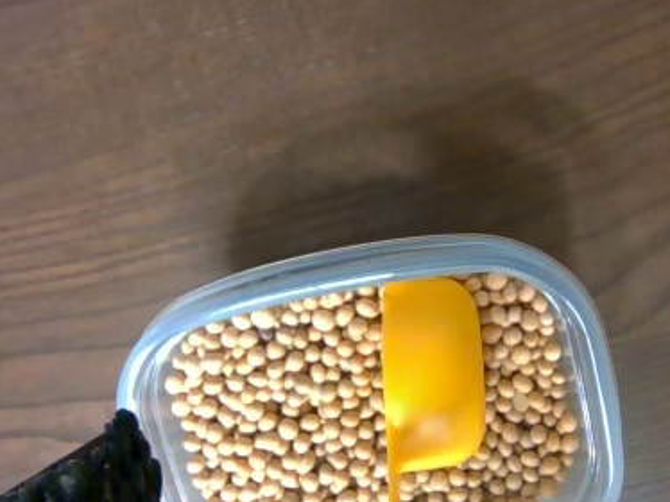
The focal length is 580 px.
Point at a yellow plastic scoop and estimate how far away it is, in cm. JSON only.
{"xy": [430, 352], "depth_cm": 18.4}
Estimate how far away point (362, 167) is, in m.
0.247
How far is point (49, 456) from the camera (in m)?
0.276
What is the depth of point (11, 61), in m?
0.242
